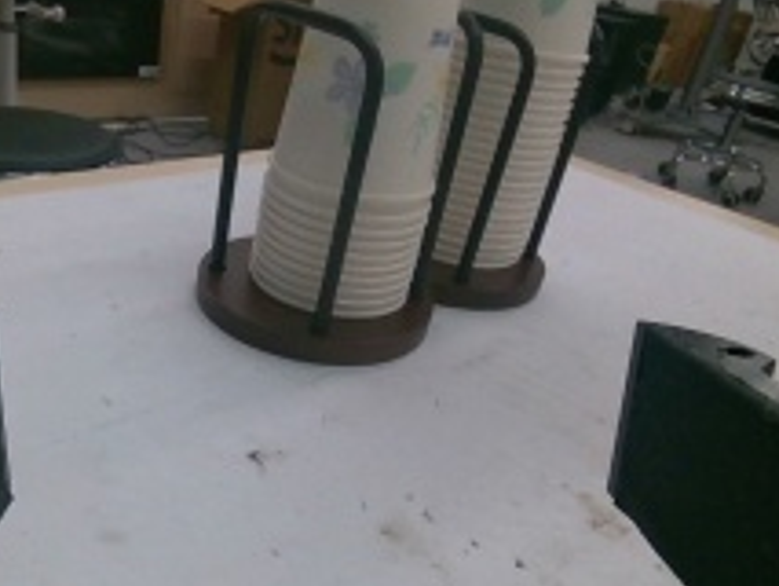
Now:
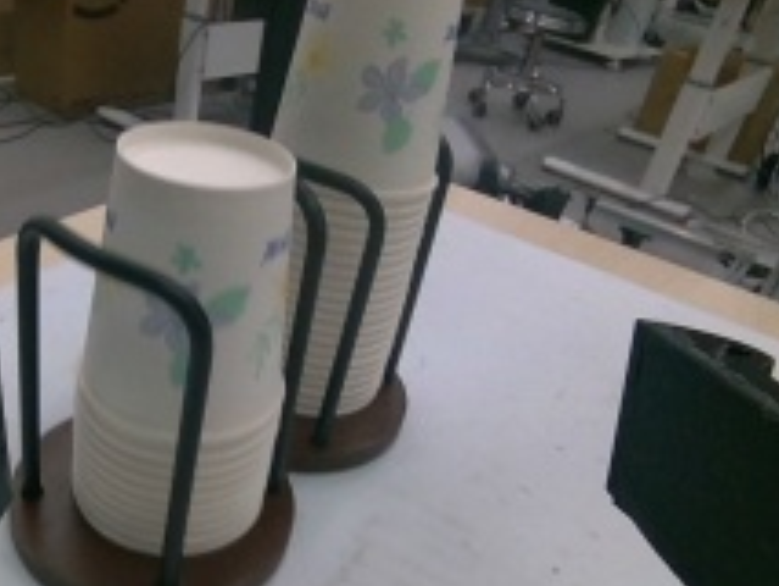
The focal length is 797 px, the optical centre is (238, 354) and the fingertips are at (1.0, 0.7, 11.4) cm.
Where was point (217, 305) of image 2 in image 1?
[388, 76]
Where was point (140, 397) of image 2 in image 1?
[317, 158]
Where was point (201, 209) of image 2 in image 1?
out of view
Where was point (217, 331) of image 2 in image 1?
[385, 96]
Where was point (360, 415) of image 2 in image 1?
[500, 271]
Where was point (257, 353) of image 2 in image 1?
[417, 130]
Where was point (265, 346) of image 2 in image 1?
[424, 125]
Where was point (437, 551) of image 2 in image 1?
[557, 367]
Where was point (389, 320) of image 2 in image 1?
[534, 183]
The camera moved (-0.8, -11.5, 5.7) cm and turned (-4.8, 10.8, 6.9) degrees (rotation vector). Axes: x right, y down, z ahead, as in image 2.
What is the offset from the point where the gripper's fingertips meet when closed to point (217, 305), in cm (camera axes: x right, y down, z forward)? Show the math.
In image 1: (388, 76)
Lens distortion: small
Corrected for the turn = (388, 76) rotated by (4.8, -10.8, -6.9) degrees = (200, -4)
Parallax in y = -4 - 305 = -309 px
Pixels from centre = -4 - 354 = -358 px
Depth = (focal length * move down - pixels from centre * move ahead) / parallax = (797 * (-11.5) - (-358) * 5.7) / (-309) = (-9165.5 - (-2040.6)) / (-309) = -7124.9 / (-309) = 23.1 cm
Right of the camera = (x - centre x) * depth / focal length = (217 - 238) * 23.1 / 797 = -0.6 cm
Down from the camera = (y - centre y) * depth / focal length = (305 - 354) * 23.1 / 797 = -1.4 cm
Offset = (right, down, depth) - fingertips = (-0.6, -1.4, 23.1) - (1.0, 0.7, 11.4) = (-1.6, -2.1, 11.7) cm
Between the fingers? no
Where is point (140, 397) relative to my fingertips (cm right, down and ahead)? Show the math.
In image 1: (317, 158)
Lens distortion: small
Corrected for the turn = (317, 158) rotated by (4.8, -10.8, -6.9) degrees = (138, 86)
Parallax in y = 86 - 397 = -311 px
Pixels from centre = 86 - 354 = -268 px
Depth = (focal length * move down - pixels from centre * move ahead) / parallax = (797 * (-11.5) - (-268) * 5.7) / (-311) = (-9165.5 - (-1527.6)) / (-311) = -7637.9 / (-311) = 24.6 cm
Right of the camera = (x - centre x) * depth / focal length = (140 - 238) * 24.6 / 797 = -3.0 cm
Down from the camera = (y - centre y) * depth / focal length = (397 - 354) * 24.6 / 797 = 1.3 cm
Offset = (right, down, depth) - fingertips = (-3.0, 1.3, 24.6) - (1.0, 0.7, 11.4) = (-4.0, 0.6, 13.2) cm
Between the fingers? no
